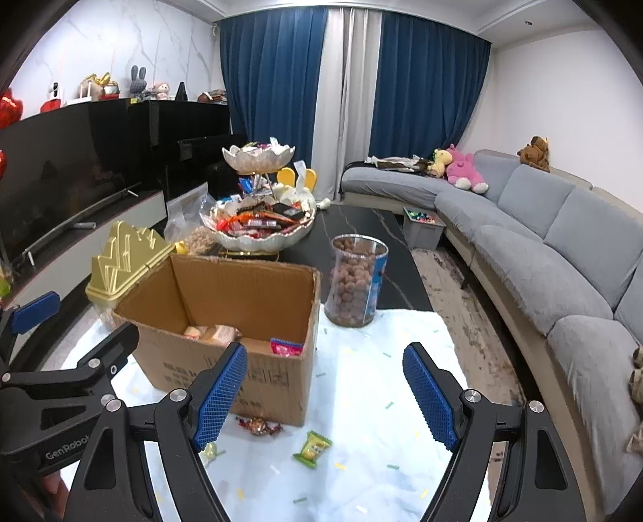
Seen from the camera, which is farther off, the spot at 242,239 or the spot at 369,161? Answer in a sentence.
Between the spot at 242,239 and the spot at 369,161, the object deeper in the scene is the spot at 369,161.
how far apart the spot at 514,165 and the spot at 168,103
No need to be exact. Answer in a sentence.
The spot at 168,103 lies at a distance from the spot at 514,165 of about 9 ft.
Quick check: how far is the spot at 374,80 from the spot at 461,113? No need to be exact. Answer in a sentence.
The vector from the spot at 374,80 to the spot at 461,113 has a length of 3 ft.
Which is more close to camera, the spot at 405,271 or the spot at 168,103? Answer in a sentence.
When the spot at 405,271 and the spot at 168,103 are compared by distance to the camera, the closer is the spot at 405,271.
What's the depth to the spot at 461,113? No need to be exact. Answer in a sentence.
The spot at 461,113 appears at a camera distance of 6 ft.
